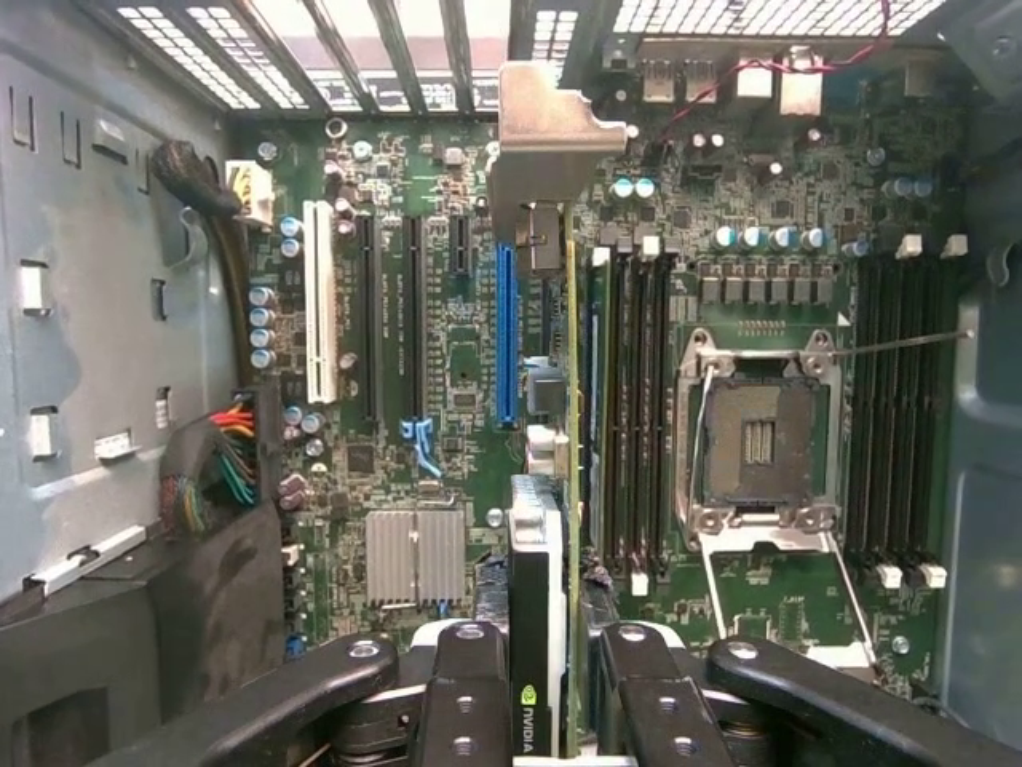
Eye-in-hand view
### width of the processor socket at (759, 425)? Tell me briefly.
Best guess: 8 centimetres.

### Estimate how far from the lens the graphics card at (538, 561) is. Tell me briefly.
Close to 12 centimetres.

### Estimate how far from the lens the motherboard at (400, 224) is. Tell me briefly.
28 centimetres.

